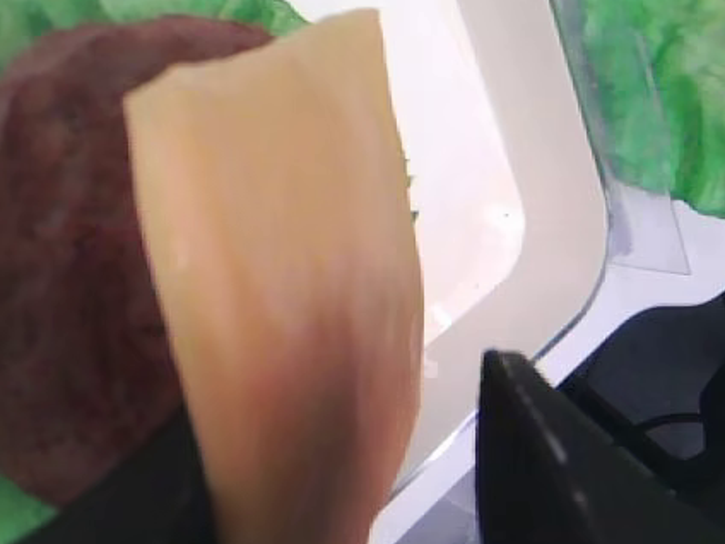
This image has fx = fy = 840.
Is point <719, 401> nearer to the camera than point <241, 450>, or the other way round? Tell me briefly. Point <241, 450>, by the look of it.
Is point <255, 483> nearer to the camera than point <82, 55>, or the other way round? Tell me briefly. Point <255, 483>, by the look of it.
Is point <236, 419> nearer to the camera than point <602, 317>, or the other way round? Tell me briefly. Point <236, 419>, by the look of it.
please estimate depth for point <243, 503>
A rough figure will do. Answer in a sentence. Point <243, 503> sits about 0.09 meters away.
